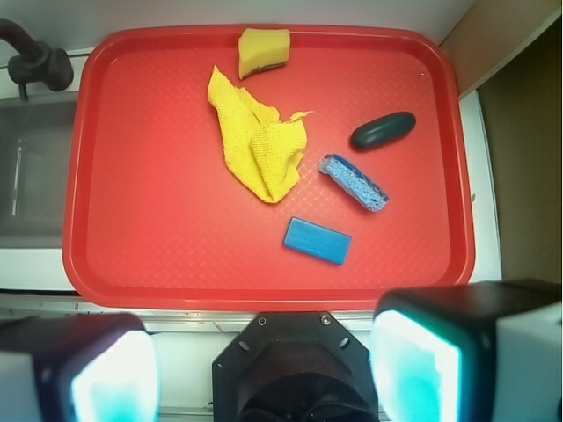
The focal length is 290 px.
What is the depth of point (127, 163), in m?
0.302
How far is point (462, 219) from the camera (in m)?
0.288
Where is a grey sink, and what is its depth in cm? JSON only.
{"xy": [35, 176], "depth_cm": 30.2}
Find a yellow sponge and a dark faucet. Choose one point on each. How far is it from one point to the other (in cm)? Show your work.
Yellow sponge: at (262, 51), depth ≈ 29.8 cm
Dark faucet: at (35, 62), depth ≈ 27.3 cm
Offset in the image plane ≈ 23.5 cm
Depth offset = 29.8 - 27.3 = 2.5 cm
Total distance = √(offset in the image plane² + depth offset²) = √(23.5² + 2.5²) = 23.6 cm
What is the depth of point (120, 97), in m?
0.311
